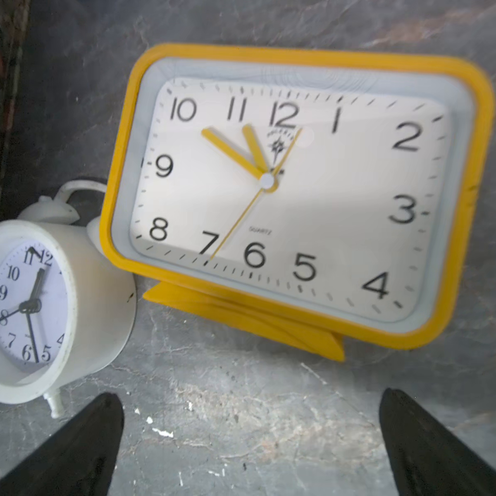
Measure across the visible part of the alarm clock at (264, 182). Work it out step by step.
Physical size ≈ 14.9 cm
Edge pixels: (114, 152), (470, 224)
Size in the image = √((470 − 114)² + (224 − 152)²) = 363 px
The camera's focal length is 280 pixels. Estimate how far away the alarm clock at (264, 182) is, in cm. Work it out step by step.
Distance from the camera = focal length × physical size ÷ size in the image = 280 × 14.9 ÷ 363 = 11.5 cm
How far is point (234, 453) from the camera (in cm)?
14.7
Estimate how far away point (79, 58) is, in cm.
18.8
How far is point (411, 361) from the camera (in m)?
0.131
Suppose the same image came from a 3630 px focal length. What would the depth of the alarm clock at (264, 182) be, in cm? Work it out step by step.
Distance from the camera = focal length × physical size ÷ size in the image = 3630 × 14.9 ÷ 363 = 149.0 cm
